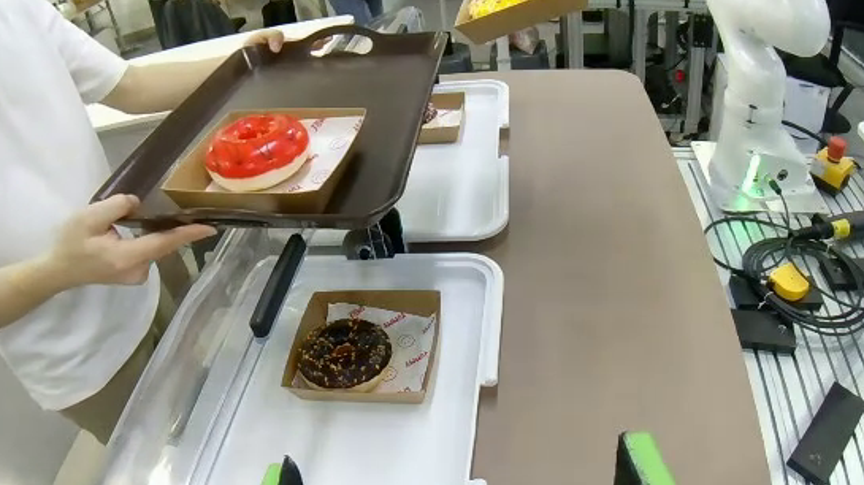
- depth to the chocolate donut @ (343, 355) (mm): 554
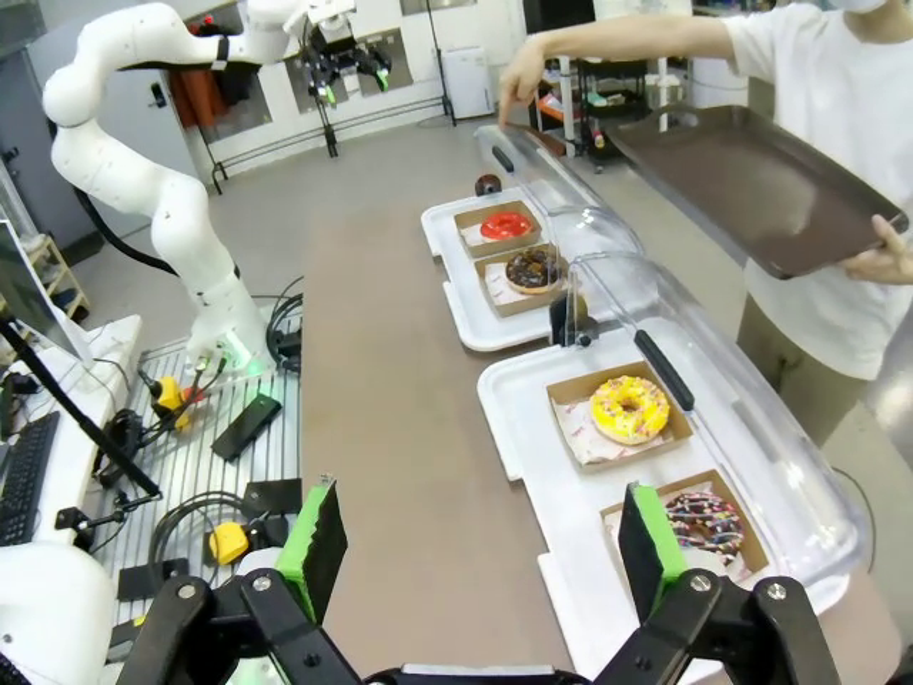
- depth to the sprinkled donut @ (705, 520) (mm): 462
